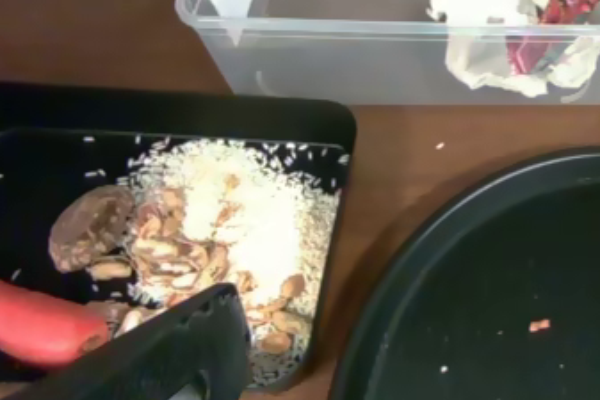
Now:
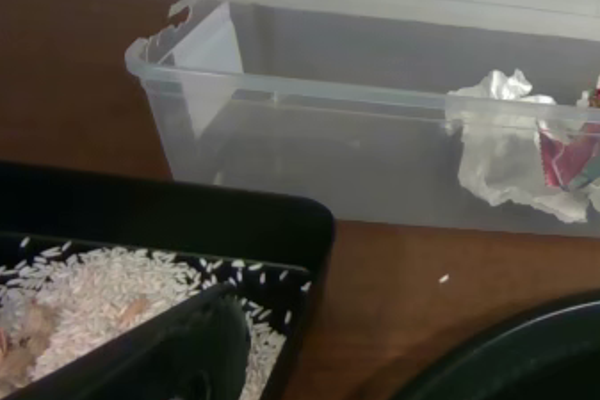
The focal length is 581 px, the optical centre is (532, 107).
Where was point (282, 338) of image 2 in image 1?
[332, 198]
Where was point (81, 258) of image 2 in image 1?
[181, 149]
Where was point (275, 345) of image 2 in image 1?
[328, 203]
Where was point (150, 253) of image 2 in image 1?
[226, 141]
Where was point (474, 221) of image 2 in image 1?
[459, 99]
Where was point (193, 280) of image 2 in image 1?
[262, 160]
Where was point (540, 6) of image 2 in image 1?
out of view
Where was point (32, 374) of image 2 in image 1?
[183, 232]
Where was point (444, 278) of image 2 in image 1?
[440, 145]
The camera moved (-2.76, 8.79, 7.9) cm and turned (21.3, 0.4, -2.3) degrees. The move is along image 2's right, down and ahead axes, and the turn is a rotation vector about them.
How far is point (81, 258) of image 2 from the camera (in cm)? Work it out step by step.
In image 1: (181, 149)
Lens distortion: too large to triangulate
Depth ≈ 28.9 cm
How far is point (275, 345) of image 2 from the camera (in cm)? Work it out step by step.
In image 1: (328, 203)
Lens distortion: small
Without the rotation = (328, 203) rotated by (-21.3, -0.4, 2.3) degrees = (285, 442)
Disparity in y = 442 - 345 = 97 px
Pixels from centre = 442 - 107 = 335 px
Depth = (focal length · move down - pixels from centre · move ahead) / disparity = (581 · 8.79 - 335 · 7.9) / 97 = (5106.99 - 2646.5) / 97 = 2460.49 / 97 = 25.4 cm
